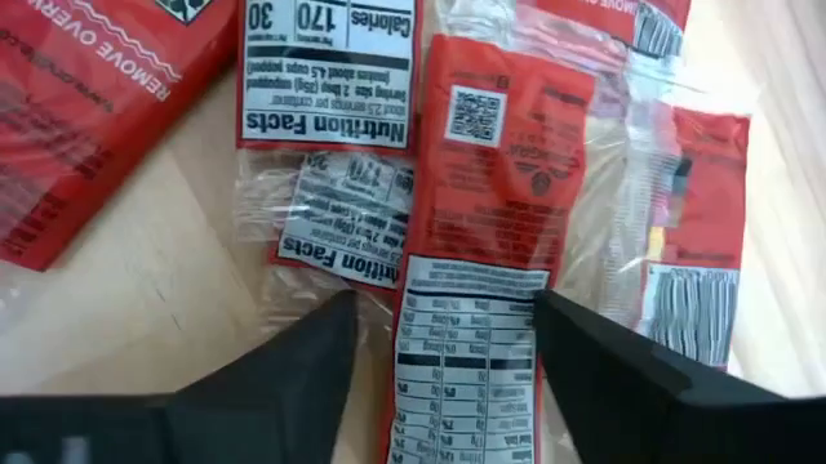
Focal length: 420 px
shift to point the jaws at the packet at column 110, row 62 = 0.07 m to the left, then 0.06 m up
